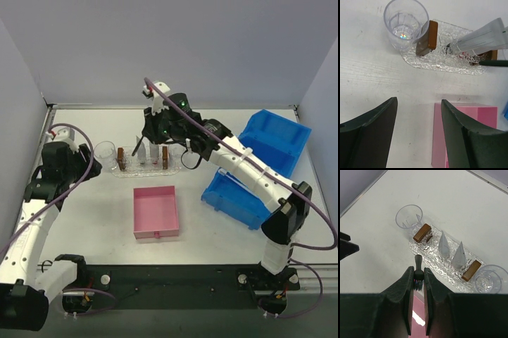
(1) Work out how far the tray at (431, 261) is from the camera's viewpoint.
A: 81.5 centimeters
B: 45.1 centimeters
Solution: B: 45.1 centimeters
(2) Judging by depth only, is pixel (479, 211) nearer to the viewer than the brown blocks at (422, 233)?
A: Yes
B: No
Solution: B: No
(3) which one is more distant pixel (488, 285) or pixel (409, 234)
A: pixel (488, 285)
B: pixel (409, 234)
Solution: B: pixel (409, 234)
